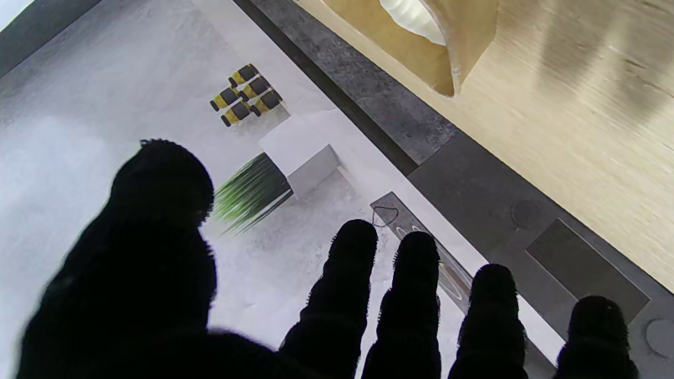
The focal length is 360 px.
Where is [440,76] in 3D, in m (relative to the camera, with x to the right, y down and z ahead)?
(0.075, -0.081, 0.247)

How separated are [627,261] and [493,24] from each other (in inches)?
13.10

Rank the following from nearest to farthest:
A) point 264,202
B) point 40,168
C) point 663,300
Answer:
point 663,300, point 264,202, point 40,168

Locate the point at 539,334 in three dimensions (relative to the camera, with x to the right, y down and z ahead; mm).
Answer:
(219, 157, 373)

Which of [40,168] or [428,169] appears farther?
[40,168]

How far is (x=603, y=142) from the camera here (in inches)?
8.77

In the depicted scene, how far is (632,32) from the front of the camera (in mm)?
137

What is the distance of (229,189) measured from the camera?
21.94 inches

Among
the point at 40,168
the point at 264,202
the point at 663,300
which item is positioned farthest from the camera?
the point at 40,168

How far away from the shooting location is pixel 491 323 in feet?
0.376

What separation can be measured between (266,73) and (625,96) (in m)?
0.525

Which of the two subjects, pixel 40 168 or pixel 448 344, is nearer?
pixel 448 344

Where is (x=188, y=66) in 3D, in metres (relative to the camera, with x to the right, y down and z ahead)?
(-0.272, -0.226, 0.667)

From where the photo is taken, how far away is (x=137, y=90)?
2.289 ft

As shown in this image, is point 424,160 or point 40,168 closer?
point 424,160

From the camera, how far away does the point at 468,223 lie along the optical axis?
426 millimetres

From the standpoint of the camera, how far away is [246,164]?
56.1 cm

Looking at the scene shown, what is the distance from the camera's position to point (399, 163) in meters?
0.478

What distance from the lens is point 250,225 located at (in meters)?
0.526

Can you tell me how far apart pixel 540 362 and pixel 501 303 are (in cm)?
32.7

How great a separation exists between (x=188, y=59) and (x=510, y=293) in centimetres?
70.1

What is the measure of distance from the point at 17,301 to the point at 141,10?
589mm

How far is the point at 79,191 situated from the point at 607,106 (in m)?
0.775
